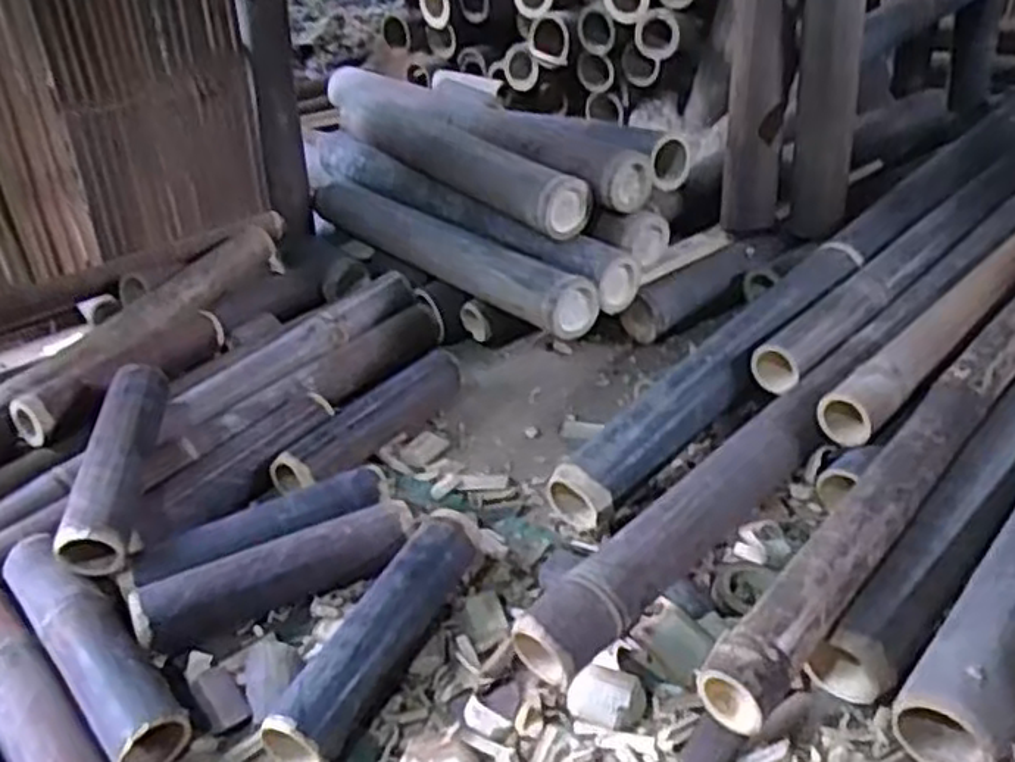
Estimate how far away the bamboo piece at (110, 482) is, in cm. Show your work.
Opposite edges: (155, 367), (82, 573)
Real size: about 21.4 cm
Size in the image = sqrt((155 - 82)^2 + (573 - 367)^2) = 219 px
Focal length: about 930 px
Distance = focal length * real size / size in the image = 930 * 21.4 / 219 = 90.9 cm
